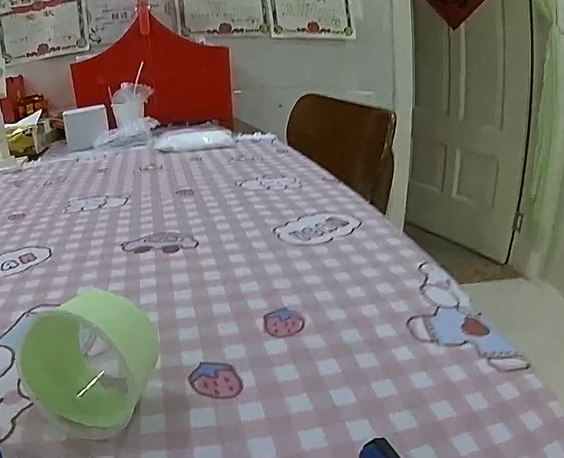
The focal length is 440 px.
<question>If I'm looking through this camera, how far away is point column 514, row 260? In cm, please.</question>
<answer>206.7 cm</answer>
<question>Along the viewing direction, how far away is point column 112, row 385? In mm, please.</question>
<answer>209 mm</answer>
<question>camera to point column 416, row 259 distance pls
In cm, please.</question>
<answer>37.0 cm</answer>
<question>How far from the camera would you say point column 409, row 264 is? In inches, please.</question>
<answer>14.2 in</answer>
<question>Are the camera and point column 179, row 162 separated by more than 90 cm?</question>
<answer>No</answer>
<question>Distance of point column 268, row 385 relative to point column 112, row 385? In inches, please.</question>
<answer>3.3 in</answer>
